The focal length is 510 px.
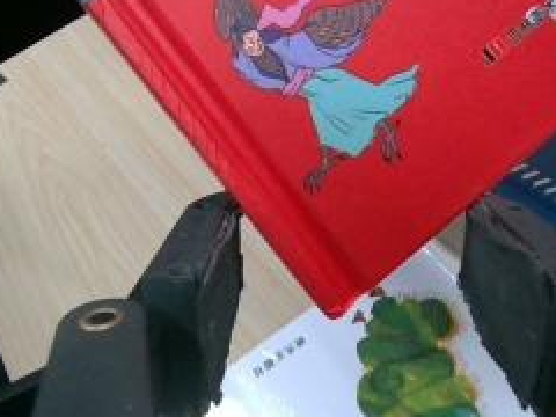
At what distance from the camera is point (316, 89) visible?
8.4 cm

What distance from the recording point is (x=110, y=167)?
33.7 centimetres

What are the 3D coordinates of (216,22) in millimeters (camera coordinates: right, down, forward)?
(-10, -31, 82)

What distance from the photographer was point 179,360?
0.232ft

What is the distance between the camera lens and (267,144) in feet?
0.28

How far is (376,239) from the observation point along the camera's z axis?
3.43 inches

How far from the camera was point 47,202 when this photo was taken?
0.33 metres

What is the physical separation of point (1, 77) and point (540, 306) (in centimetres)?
47.7

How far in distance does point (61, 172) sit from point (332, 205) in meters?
0.30

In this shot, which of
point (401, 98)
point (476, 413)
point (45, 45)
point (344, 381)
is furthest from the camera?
point (45, 45)

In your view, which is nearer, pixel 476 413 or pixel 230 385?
pixel 476 413

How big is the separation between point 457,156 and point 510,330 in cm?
3.1

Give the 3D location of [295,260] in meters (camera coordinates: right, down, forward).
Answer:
(0.003, 0.009, 0.084)

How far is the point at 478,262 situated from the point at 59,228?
28.5 centimetres

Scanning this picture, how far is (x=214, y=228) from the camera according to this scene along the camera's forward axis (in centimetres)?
8.1

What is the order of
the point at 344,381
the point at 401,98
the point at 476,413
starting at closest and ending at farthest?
the point at 401,98
the point at 476,413
the point at 344,381

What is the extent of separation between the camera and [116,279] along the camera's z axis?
0.28m

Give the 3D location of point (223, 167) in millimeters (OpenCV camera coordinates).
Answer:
(-9, -7, 83)

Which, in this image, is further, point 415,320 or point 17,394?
point 415,320

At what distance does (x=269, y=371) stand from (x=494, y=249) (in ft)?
0.50

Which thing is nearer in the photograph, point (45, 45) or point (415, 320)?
point (415, 320)

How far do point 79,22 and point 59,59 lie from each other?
5.4cm

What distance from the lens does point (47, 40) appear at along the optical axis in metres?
0.46
